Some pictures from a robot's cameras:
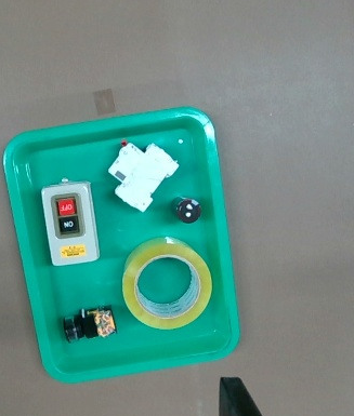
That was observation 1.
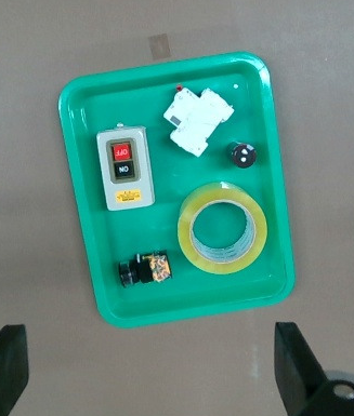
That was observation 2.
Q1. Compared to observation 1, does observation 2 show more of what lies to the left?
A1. yes

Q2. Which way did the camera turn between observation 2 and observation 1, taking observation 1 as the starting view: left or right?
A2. left

